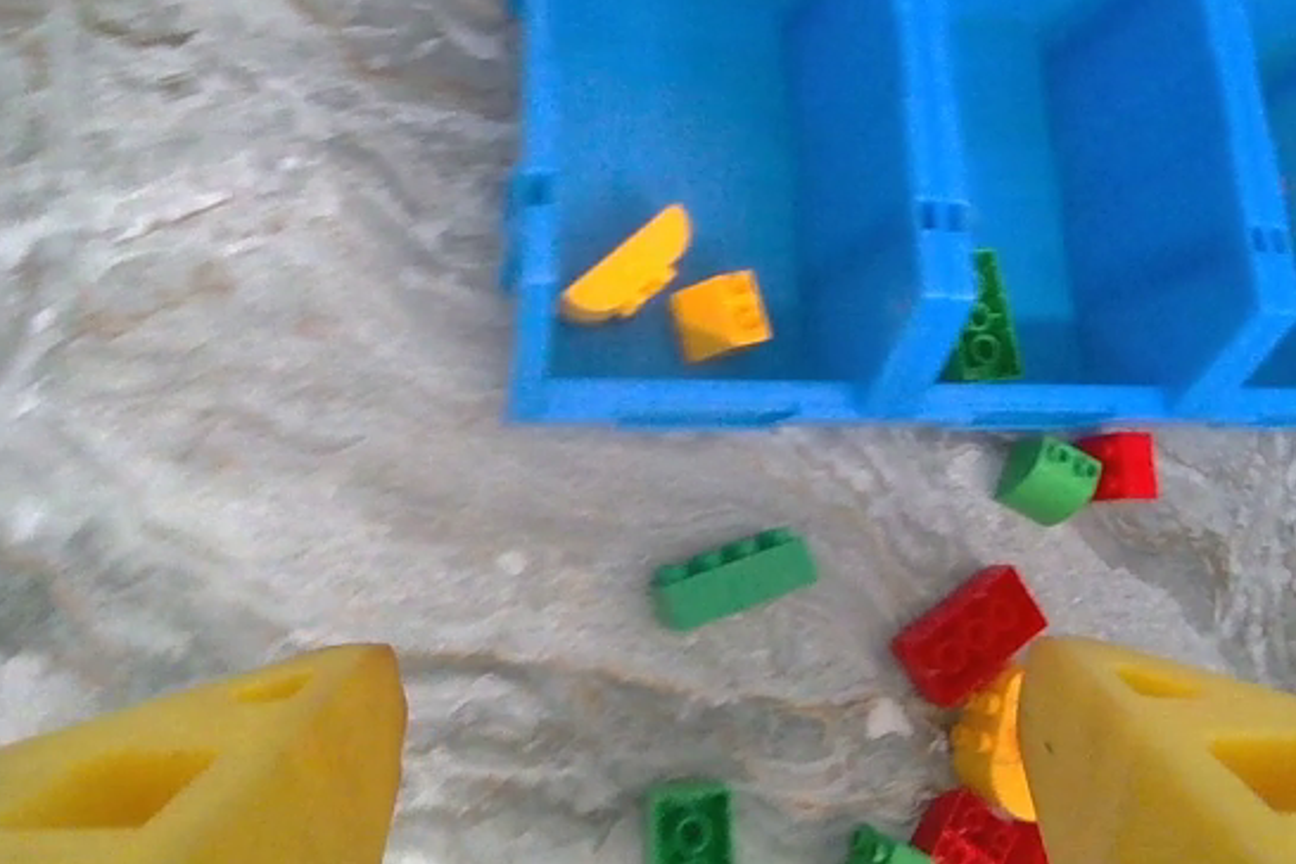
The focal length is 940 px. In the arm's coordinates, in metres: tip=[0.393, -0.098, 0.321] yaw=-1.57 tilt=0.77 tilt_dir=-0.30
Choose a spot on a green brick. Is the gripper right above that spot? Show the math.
Green brick: pixel (748, 573)
Spot straight below the gripper: (500, 628)
Gap right in the image ≈ 0.096 m
Gap up in the image ≈ 0.022 m
Image right, in the arm's axes = (cos(yaw), sin(yaw)) = (cos(-1.57), sin(-1.57)) = (0.001, -1.000)
Image up, in the arm's axes = (-sin(yaw), cos(yaw)) = (1.000, 0.001)
Move = gap right × image right + gap up × image up = 0.096 × (0.001, -1.000) + 0.022 × (1.000, 0.001) = (0.022, -0.096) m
Target = tip + move = (0.393, -0.098) + (0.022, -0.096) = (0.415, -0.194) m
Distance to move = √(0.022² + (-0.096)²) = 0.098 m
Lined up (within 0.02 m)? 0.098 ≥ 0.02, so no
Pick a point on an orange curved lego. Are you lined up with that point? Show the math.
Orange curved lego: pixel (639, 269)
Spot straight below the gripper: (500, 628)
Gap right in the image ≈ 0.047 m
Gap up in the image ≈ 0.144 m
Image right, in the arm's axes = (cos(yaw), sin(yaw)) = (cos(-1.57), sin(-1.57)) = (0.001, -1.000)
Image up, in the arm's axes = (-sin(yaw), cos(yaw)) = (1.000, 0.001)
Move = gap right × image right + gap up × image up = 0.047 × (0.001, -1.000) + 0.144 × (1.000, 0.001) = (0.144, -0.047) m
Target = tip + move = (0.393, -0.098) + (0.144, -0.047) = (0.537, -0.145) m
Distance to move = √(0.144² + (-0.047)²) = 0.151 m
Lined up (within 0.02 m)? 0.151 ≥ 0.02, so no
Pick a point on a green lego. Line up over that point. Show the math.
Green lego: pixel (1050, 478)
Spot straight below the gripper: (500, 628)
Gap right in the image ≈ 0.244 m
Gap up in the image ≈ 0.066 m
Image right, in the arm's axes = (cos(yaw), sin(yaw)) = (cos(-1.57), sin(-1.57)) = (0.001, -1.000)
Image up, in the arm's axes = (-sin(yaw), cos(yaw)) = (1.000, 0.001)
Move = gap right × image right + gap up × image up = 0.244 × (0.001, -1.000) + 0.066 × (1.000, 0.001) = (0.066, -0.244) m
Target = tip + move = (0.393, -0.098) + (0.066, -0.244) = (0.459, -0.342) m
Distance to move = √(0.066² + (-0.244)²) = 0.253 m
Lined up before the move (within 0.02 m)? 0.253 ≥ 0.02, so no
